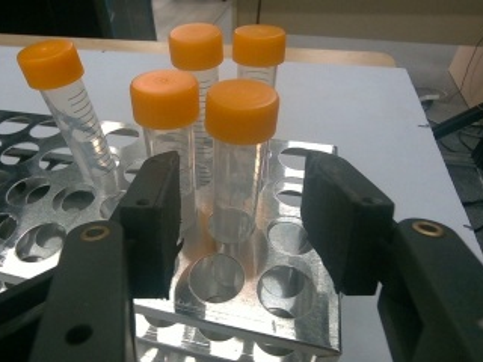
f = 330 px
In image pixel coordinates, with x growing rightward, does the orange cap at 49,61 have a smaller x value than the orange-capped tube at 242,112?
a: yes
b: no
a

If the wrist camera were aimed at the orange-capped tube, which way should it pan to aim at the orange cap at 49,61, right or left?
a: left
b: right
a

